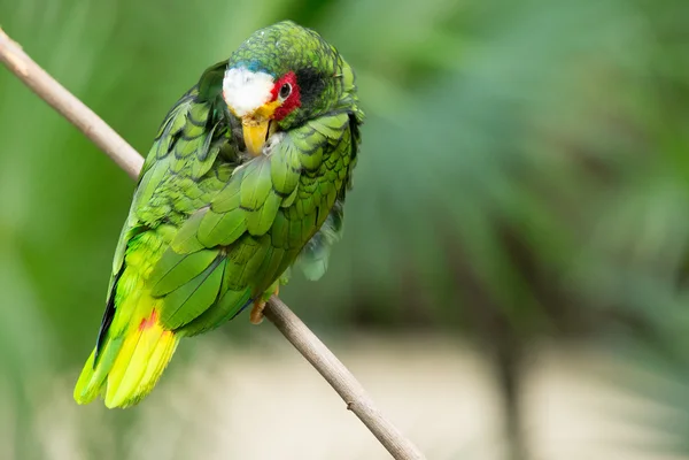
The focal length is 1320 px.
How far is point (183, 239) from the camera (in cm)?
72.2
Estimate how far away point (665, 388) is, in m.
0.962
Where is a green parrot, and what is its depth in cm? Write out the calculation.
Pixel: (229, 204)
Opposite edges: (105, 400), (328, 45)
Span in pixels = √((328 - 105)² + (400 - 45)²) = 419 px
True span ≈ 23.5 cm
Distance = focal length · true span / span in pixels = 1320 · 23.5 / 419 = 74.0 cm
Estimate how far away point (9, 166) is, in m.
0.946
